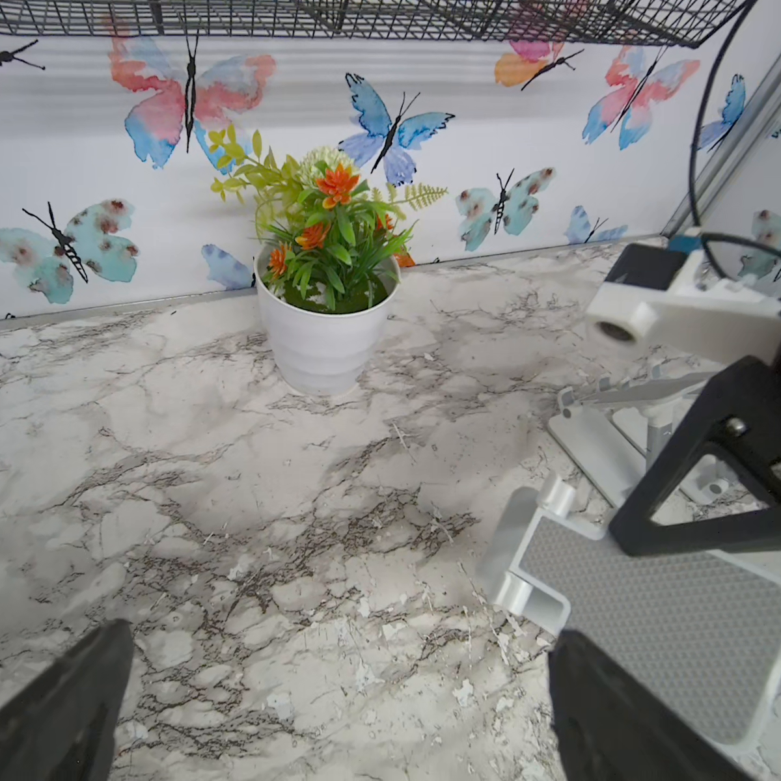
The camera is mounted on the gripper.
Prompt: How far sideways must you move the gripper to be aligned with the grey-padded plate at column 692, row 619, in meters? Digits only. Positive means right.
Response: +0.137

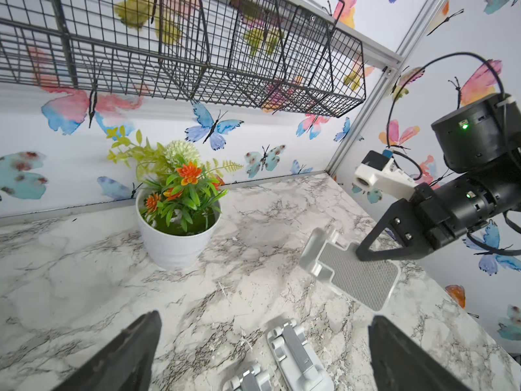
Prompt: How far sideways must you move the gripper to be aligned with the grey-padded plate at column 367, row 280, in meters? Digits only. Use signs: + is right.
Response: +0.128

